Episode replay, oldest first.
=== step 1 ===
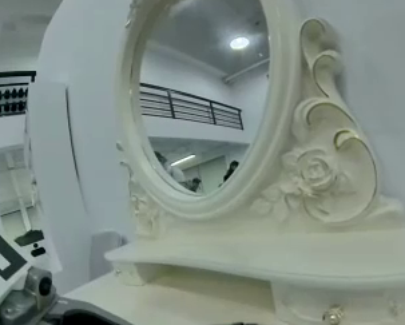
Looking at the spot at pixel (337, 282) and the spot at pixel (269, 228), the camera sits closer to the spot at pixel (337, 282).
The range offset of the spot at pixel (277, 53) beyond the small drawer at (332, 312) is 6.4 inches.
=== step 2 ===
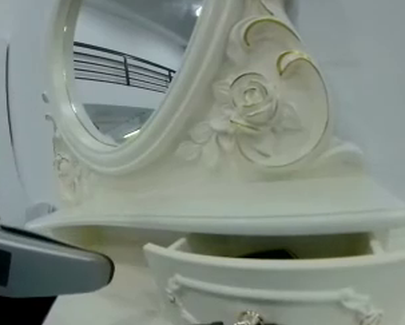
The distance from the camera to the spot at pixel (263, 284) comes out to 3.4 inches.
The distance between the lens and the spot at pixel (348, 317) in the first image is 5.0 inches.
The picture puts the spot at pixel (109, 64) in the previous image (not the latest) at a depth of 33.1 inches.
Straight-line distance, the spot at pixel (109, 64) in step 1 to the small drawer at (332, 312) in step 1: 40.9 inches.
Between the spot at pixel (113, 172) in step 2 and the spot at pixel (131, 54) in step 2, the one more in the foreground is the spot at pixel (113, 172) in step 2.
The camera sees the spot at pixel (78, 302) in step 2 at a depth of 8.1 inches.
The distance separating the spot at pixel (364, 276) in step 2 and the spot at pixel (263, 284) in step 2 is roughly 2.1 inches.
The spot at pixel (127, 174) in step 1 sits 25.1 inches from the camera.
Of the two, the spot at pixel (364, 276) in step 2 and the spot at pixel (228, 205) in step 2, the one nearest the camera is the spot at pixel (364, 276) in step 2.
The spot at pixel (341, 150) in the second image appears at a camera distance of 7.5 inches.
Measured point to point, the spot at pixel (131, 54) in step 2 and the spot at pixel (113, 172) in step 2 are 196.2 inches apart.
